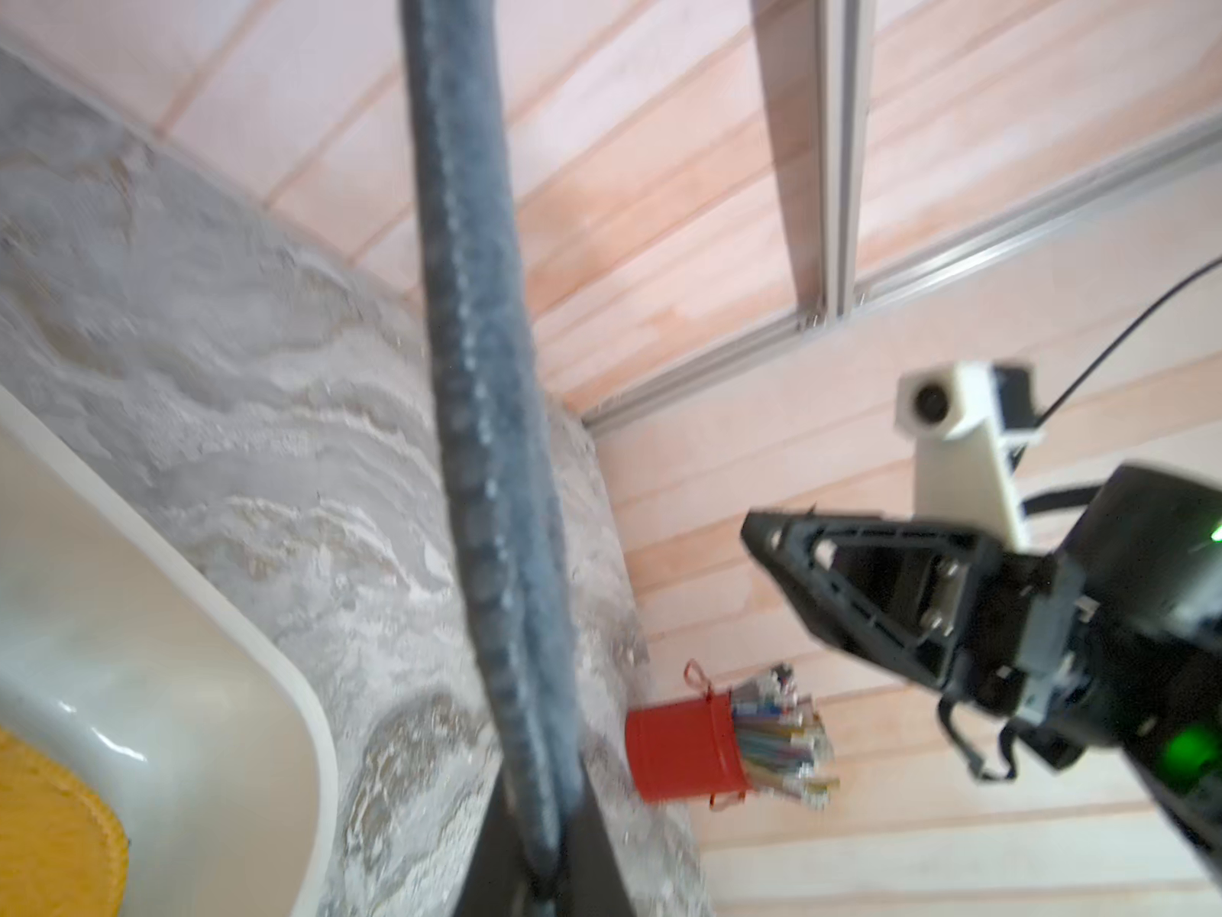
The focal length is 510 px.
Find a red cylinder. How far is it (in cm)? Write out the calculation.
Position in the image: (682, 750)
Edge pixels: (630, 763), (736, 742)
Apparent span = sqrt((736 - 630)**2 + (763 - 742)**2) = 108 px
Physical span ~ 10.9 cm
Distance from the camera = focal length * physical span / apparent span = 510 * 10.9 / 108 = 51.5 cm
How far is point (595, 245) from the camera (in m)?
0.501
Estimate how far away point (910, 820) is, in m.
0.592
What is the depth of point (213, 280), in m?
0.284
